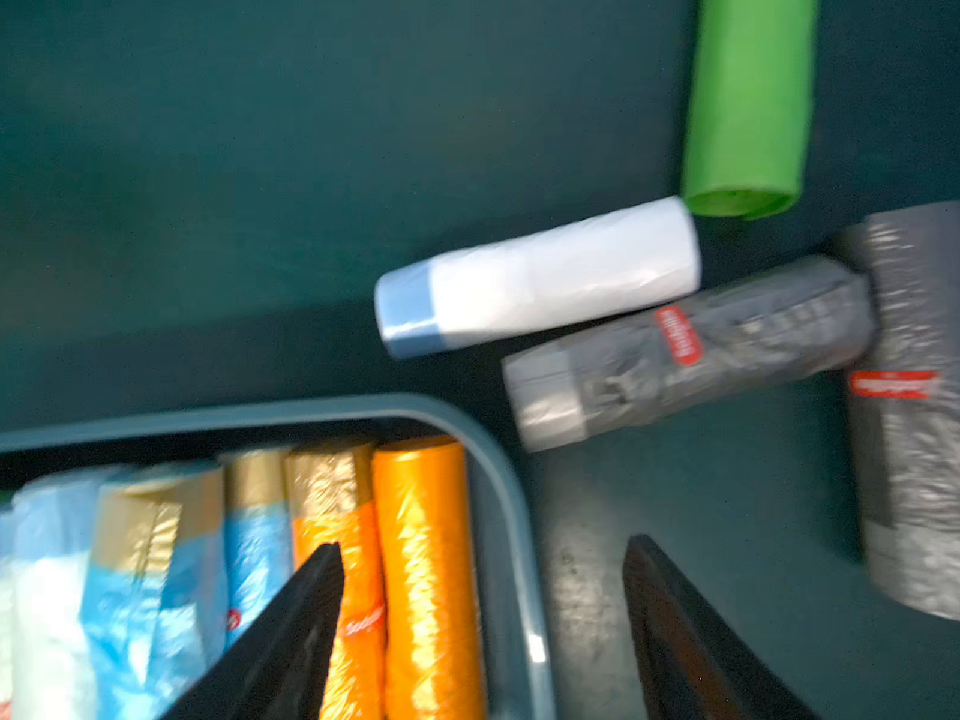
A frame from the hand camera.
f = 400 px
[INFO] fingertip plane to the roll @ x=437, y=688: 3.8 centimetres
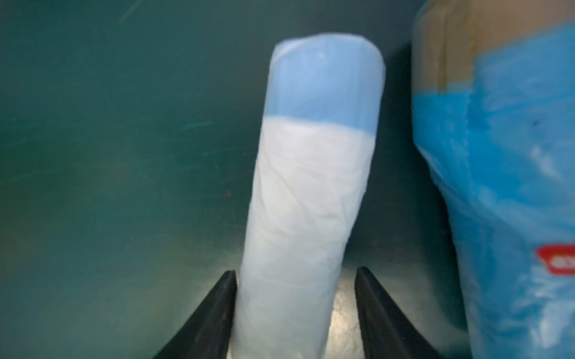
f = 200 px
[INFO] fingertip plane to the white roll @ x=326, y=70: 1.4 centimetres
